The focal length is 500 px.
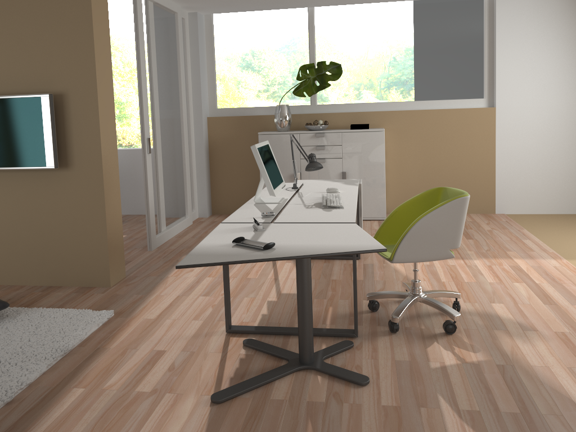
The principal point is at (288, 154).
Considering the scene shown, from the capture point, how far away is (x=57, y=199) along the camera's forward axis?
393cm

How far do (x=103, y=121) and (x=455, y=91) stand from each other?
4210 mm

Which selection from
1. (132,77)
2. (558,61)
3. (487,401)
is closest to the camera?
(487,401)

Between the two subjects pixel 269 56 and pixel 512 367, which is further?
pixel 269 56

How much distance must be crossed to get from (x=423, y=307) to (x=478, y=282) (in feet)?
2.27

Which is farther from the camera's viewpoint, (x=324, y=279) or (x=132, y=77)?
(x=132, y=77)

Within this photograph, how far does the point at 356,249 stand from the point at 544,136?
4585 mm

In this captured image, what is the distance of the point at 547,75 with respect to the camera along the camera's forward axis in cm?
584

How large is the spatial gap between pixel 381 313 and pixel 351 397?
994 millimetres

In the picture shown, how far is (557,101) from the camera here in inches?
230

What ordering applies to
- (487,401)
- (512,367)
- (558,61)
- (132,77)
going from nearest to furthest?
(487,401), (512,367), (558,61), (132,77)

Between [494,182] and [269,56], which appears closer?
[494,182]

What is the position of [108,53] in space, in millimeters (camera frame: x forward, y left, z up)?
(3970, 1441, 815)

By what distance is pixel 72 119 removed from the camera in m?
3.85

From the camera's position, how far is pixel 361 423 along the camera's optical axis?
2121 mm

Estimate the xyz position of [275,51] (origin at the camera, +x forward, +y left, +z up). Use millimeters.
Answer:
(6419, 157, 1339)

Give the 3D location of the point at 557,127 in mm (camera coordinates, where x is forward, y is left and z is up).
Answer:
(5883, -3205, 319)

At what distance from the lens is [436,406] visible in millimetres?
2221

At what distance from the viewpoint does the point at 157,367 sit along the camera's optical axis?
2655 mm

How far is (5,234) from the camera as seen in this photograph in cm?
403

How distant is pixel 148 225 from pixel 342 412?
3.21 m

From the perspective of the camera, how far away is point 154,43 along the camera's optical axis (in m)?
5.15

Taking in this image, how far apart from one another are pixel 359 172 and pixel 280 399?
382 centimetres
